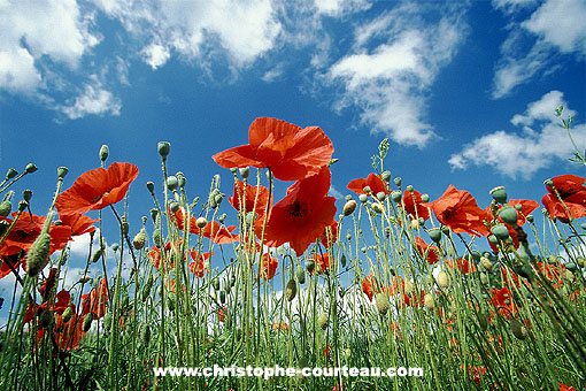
Prompt: how far is the red poppy flower near (280,150) from the poppy seed pod near (38,254) in real life
In centimeters, please. No need to be exact. Return JSON.
Response: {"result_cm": 14}

Prompt: Camera-wise, the red poppy flower near (280,150) or the poppy seed pod near (38,254), which is closer? Return JSON.
Response: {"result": "poppy seed pod"}

Prompt: nearer the camera? the spot at (280,153) or the spot at (89,190)
Return JSON.
Response: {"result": "spot at (280,153)"}

Prompt: What is the true 3D distance from the spot at (89,190) to the spot at (280,153)? In centimeters, please. No need to be exact. Return JSON.
Response: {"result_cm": 18}

